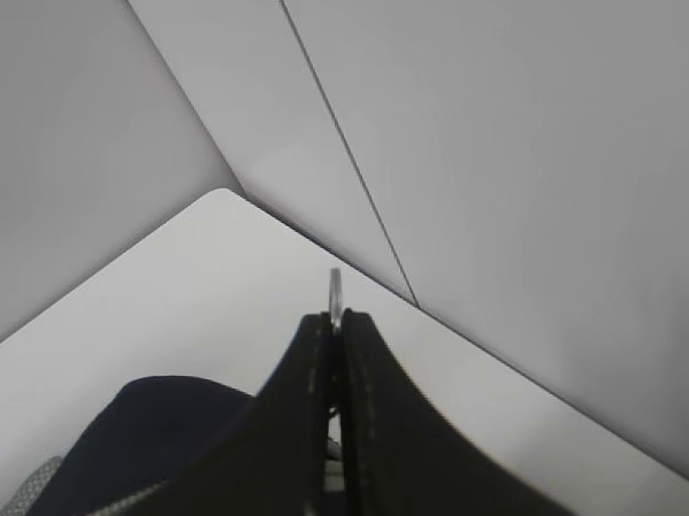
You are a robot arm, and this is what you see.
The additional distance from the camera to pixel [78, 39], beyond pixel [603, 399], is 31.5 centimetres.
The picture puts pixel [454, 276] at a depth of 37.2 centimetres.
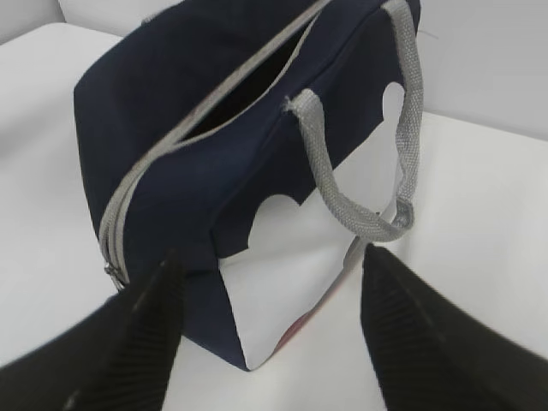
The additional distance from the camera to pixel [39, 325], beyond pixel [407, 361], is 24.7 centimetres.
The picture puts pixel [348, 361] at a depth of 29.7 centimetres.
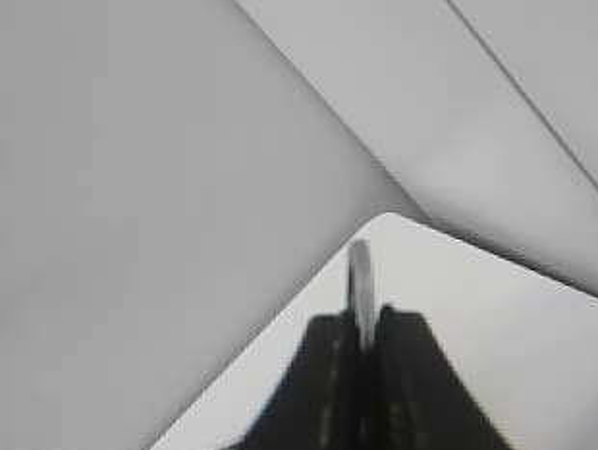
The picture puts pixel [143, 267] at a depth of 76.6 centimetres.
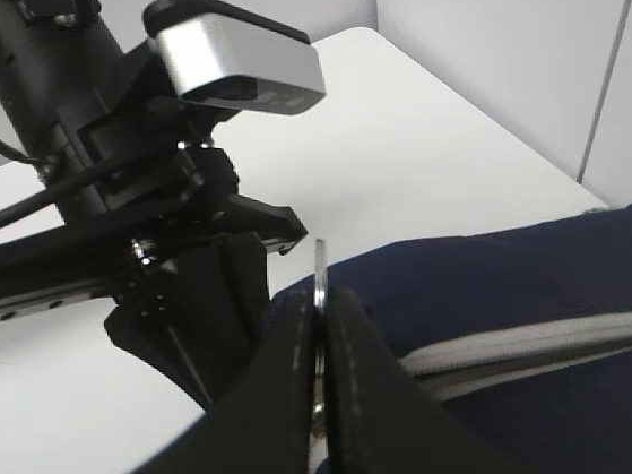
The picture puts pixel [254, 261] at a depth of 22.8 centimetres.
